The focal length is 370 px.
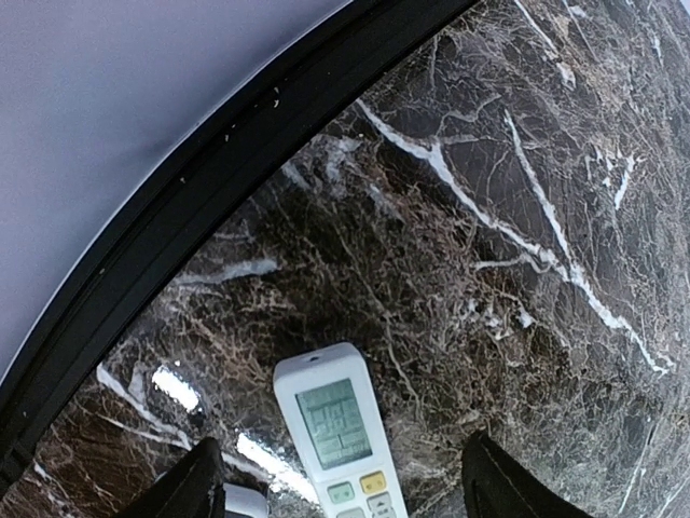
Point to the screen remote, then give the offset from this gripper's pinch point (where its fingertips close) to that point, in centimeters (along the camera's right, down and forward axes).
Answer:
(336, 426), offset (-0.2, 0.9, 3.9)

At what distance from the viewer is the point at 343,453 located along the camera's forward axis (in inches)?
5.23

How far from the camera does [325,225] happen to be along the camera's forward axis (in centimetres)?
14.5

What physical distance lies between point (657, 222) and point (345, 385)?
0.220 m

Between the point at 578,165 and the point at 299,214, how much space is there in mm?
147

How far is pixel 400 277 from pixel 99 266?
0.445 ft

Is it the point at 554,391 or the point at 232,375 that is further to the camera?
the point at 554,391

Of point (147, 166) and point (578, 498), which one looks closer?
point (147, 166)

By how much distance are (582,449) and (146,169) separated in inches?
11.53

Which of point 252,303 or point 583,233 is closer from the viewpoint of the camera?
point 252,303

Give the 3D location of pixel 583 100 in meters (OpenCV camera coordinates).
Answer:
(0.138, -0.089, 0.161)

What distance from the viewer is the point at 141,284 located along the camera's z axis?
141mm

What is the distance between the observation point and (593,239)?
0.166 m

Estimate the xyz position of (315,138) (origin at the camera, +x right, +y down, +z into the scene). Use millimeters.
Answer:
(-8, -48, 142)

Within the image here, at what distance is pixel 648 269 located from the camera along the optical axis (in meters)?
0.176

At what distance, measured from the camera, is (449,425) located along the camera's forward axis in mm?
160

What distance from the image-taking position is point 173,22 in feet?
0.444

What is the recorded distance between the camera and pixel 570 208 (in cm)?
16.2
